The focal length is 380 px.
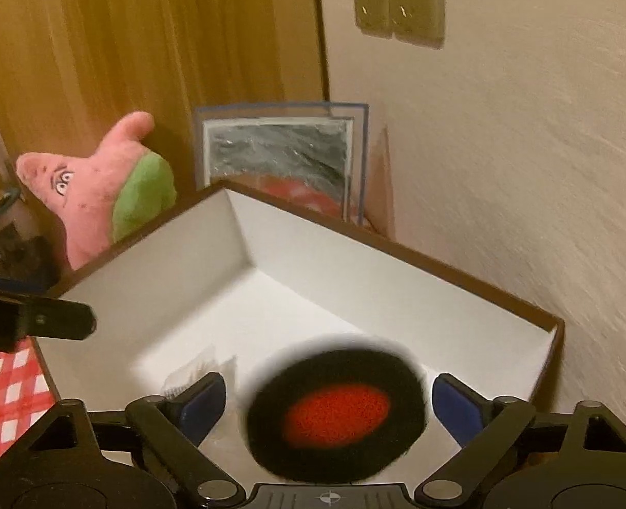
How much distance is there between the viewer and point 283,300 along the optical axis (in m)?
0.400

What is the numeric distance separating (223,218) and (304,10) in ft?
1.047

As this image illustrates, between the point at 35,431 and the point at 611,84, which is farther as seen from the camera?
the point at 611,84

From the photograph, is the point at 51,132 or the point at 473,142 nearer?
the point at 473,142

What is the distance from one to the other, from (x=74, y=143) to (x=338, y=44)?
15.48 inches

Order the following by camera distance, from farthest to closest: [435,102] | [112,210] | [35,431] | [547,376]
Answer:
[112,210]
[435,102]
[547,376]
[35,431]

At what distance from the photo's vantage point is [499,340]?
23.0 cm

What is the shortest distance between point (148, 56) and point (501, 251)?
48.4 centimetres

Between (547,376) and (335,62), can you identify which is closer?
(547,376)

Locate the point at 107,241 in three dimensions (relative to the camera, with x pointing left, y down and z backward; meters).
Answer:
(0.258, -0.021, -0.434)

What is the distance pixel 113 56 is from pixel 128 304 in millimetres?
339

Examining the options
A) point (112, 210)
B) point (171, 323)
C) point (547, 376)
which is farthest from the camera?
point (112, 210)

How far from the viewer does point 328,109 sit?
0.376m

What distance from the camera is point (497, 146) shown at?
0.731 ft

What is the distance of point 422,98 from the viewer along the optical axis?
301 mm

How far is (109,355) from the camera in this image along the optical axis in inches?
13.48

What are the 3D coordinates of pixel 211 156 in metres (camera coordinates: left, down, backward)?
(0.122, -0.119, -0.443)

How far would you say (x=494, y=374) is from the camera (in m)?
0.249

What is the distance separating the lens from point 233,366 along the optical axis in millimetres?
341

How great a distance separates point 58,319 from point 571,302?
0.268 metres

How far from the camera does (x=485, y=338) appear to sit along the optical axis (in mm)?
238

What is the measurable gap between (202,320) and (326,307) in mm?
132

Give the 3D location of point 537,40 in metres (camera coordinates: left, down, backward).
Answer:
(-0.117, -0.118, -0.157)
